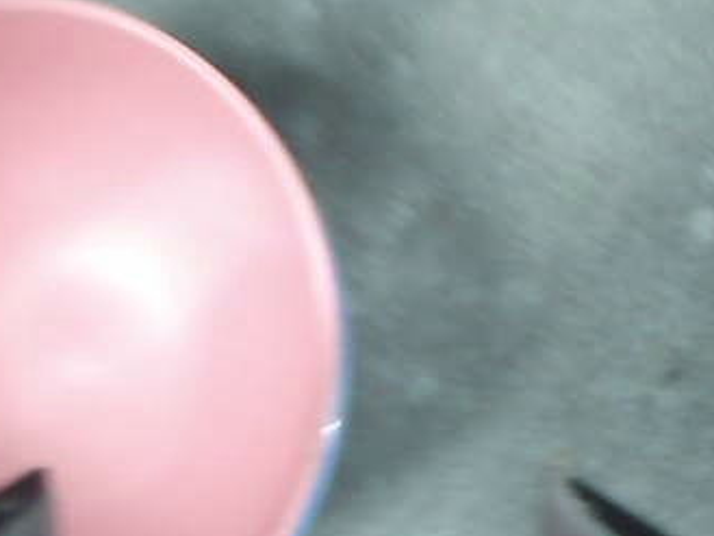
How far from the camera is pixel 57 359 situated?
10.01 inches

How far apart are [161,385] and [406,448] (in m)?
0.068

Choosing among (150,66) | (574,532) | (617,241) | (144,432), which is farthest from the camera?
(617,241)

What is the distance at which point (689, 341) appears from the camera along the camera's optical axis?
0.265 m

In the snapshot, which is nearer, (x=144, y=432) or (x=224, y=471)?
(x=224, y=471)

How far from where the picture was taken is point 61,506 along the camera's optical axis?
243mm

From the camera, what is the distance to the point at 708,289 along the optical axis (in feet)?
0.874

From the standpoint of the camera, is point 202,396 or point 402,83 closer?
point 202,396

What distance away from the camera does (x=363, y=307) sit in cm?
27.2

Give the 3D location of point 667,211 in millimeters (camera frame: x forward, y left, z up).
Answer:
(271, -83, 15)

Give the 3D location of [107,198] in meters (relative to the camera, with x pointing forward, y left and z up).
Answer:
(0.244, 0.063, 0.018)

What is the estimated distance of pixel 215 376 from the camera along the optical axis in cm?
24.2

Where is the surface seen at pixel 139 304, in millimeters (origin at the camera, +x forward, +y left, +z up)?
(255, 57, -10)

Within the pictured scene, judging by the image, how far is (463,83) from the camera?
280 millimetres

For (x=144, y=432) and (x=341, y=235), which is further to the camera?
(x=341, y=235)

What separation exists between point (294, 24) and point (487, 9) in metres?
0.055

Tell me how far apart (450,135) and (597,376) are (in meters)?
0.077

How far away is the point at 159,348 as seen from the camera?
253 millimetres

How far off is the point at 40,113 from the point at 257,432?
9.0 centimetres

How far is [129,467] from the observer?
246 millimetres

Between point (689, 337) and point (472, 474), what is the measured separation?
68 mm

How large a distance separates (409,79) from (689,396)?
11.5 centimetres

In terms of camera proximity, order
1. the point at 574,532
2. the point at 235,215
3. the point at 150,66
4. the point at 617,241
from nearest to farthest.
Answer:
1. the point at 574,532
2. the point at 150,66
3. the point at 235,215
4. the point at 617,241
